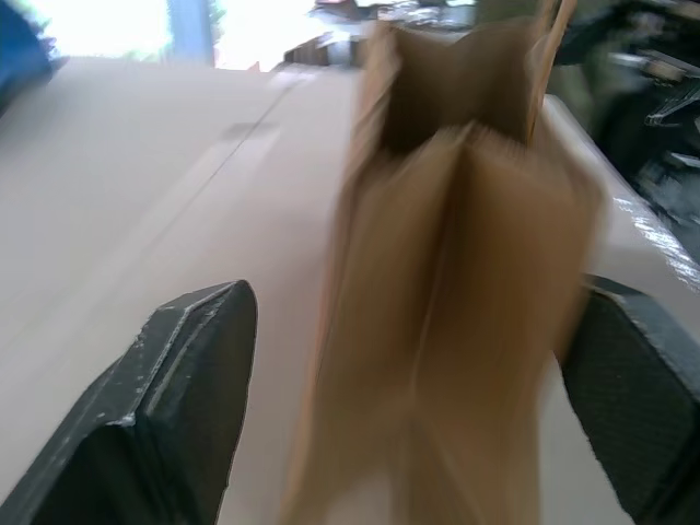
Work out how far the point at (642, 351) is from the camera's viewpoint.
roughly 6.6 cm
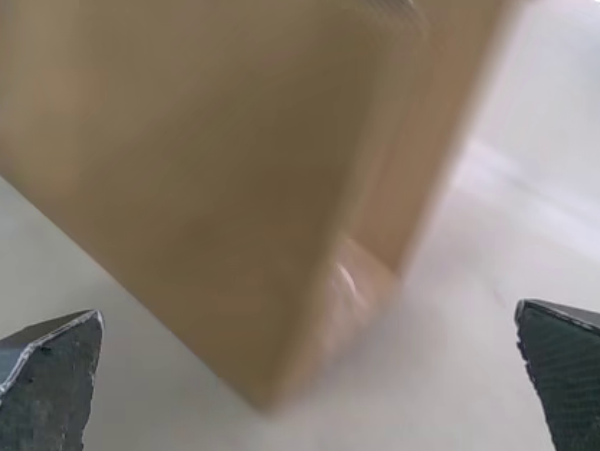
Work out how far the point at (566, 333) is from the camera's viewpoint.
roughly 9.0 cm
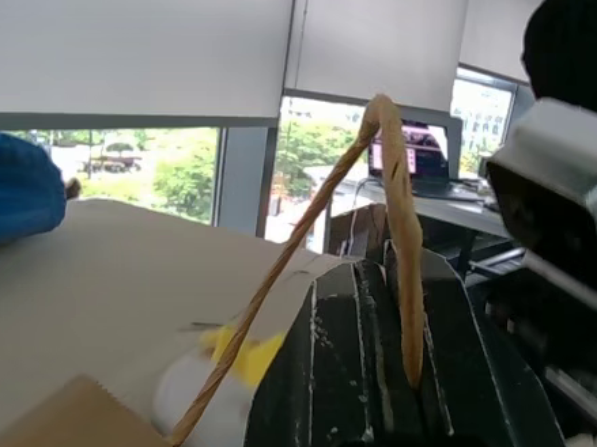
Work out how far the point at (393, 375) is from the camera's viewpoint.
roughly 6.1 cm
